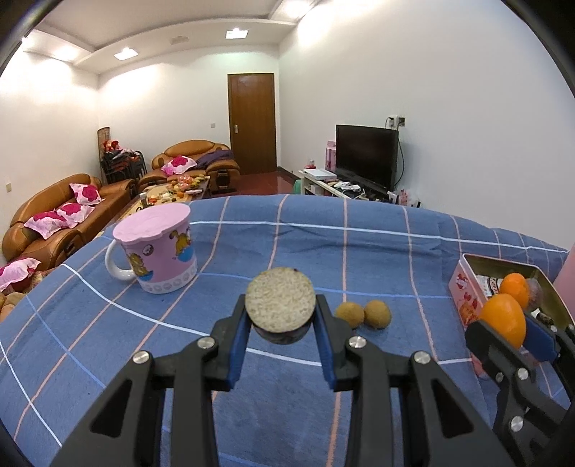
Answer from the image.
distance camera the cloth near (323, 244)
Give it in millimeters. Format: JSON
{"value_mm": 279}
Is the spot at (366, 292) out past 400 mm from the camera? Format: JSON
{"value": false}
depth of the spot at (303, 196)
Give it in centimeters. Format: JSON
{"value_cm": 32.1}
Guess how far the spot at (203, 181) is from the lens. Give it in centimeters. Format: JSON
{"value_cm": 207.9}
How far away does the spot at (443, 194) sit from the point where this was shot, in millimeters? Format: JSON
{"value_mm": 1078}
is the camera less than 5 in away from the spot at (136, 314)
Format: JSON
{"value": false}
